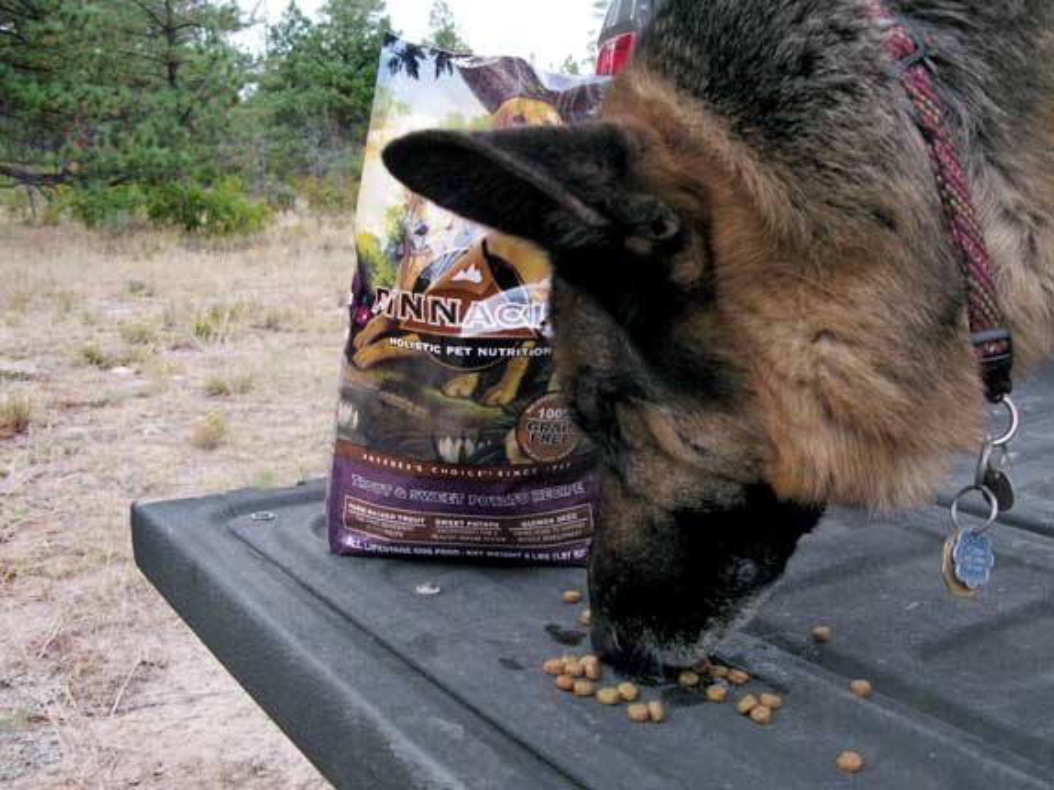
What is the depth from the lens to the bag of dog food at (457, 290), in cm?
72.4
